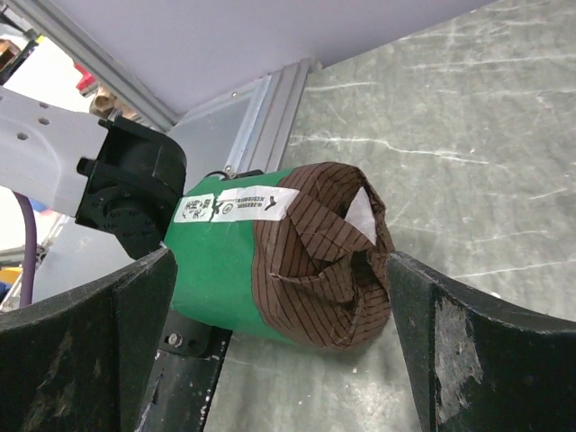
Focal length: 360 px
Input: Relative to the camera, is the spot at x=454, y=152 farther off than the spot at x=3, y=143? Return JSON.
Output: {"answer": true}
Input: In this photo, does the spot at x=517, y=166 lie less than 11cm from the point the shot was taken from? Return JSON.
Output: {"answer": false}
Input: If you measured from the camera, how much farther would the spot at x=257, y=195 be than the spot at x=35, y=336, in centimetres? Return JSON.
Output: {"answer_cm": 11.7}
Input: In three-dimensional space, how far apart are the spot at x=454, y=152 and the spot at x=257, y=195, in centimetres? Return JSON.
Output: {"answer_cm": 17.5}
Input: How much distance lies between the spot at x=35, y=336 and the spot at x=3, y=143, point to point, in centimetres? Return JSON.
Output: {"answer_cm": 20.7}
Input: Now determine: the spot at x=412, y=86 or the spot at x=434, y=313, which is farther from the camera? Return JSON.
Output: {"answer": "spot at x=412, y=86"}
